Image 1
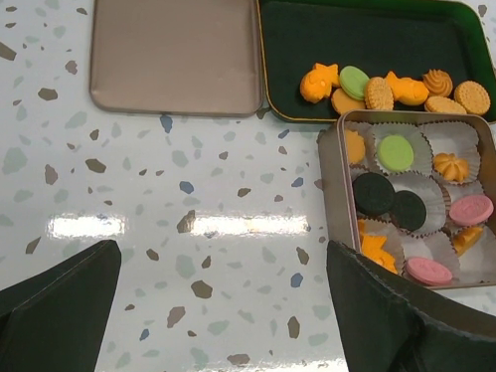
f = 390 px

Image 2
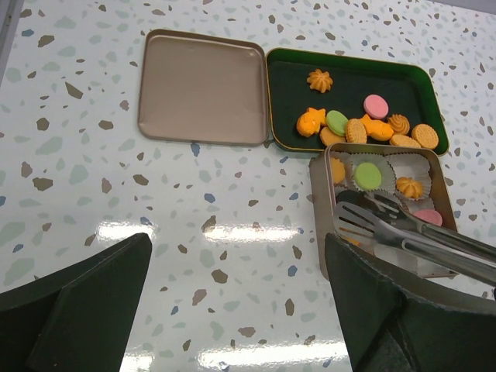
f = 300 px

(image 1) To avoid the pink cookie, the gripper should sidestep left.
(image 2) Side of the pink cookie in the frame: right.
